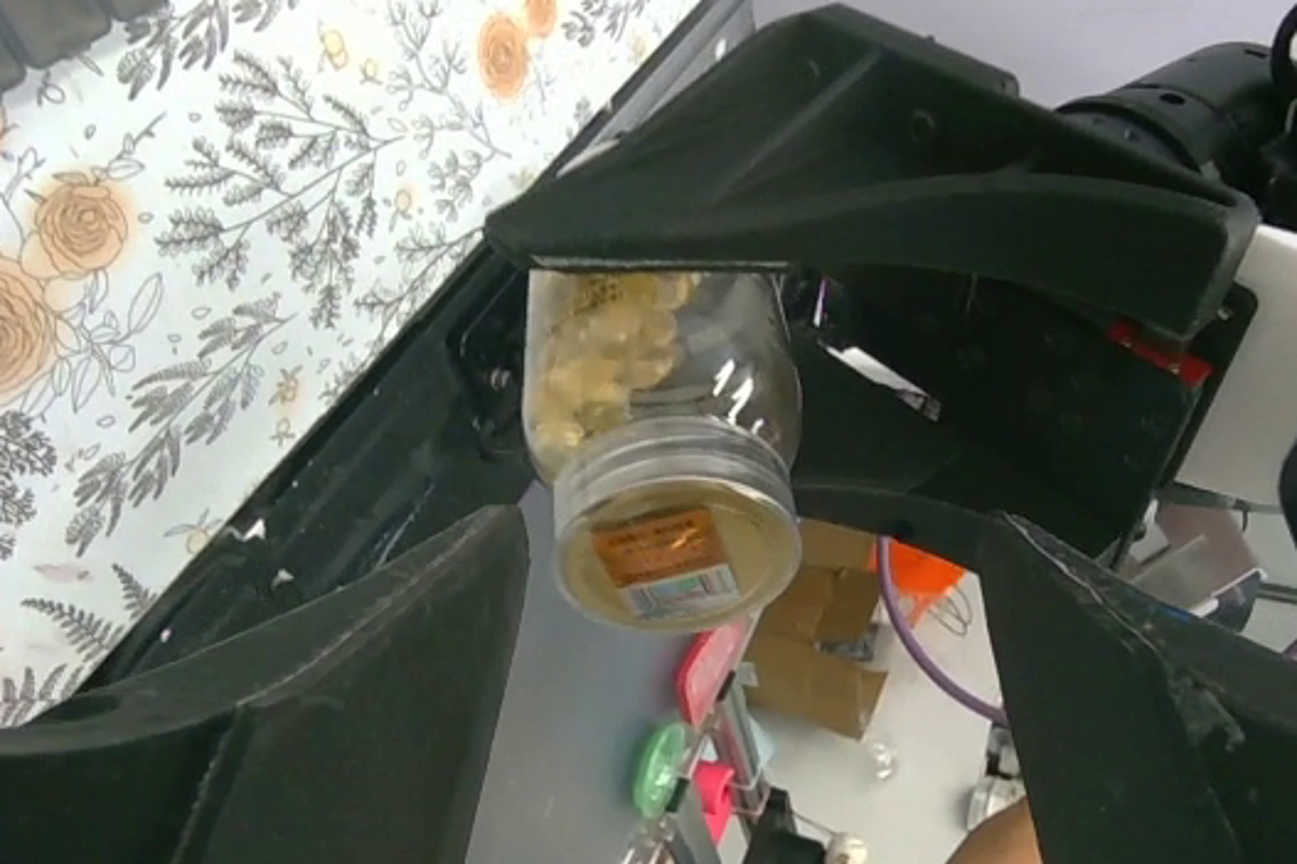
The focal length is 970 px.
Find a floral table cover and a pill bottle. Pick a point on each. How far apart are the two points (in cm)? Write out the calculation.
Floral table cover: at (235, 190), depth ~ 33.2 cm
Pill bottle: at (663, 395), depth ~ 15.4 cm
Difference in the image plane ~ 18.3 cm
Depth difference = 33.2 - 15.4 = 17.8 cm
Straight-line distance = sqrt(difference in the image plane**2 + depth difference**2) = sqrt(18.3**2 + 17.8**2) = 25.5 cm
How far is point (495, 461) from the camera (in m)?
0.505
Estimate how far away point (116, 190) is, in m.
0.292
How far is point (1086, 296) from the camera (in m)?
0.160
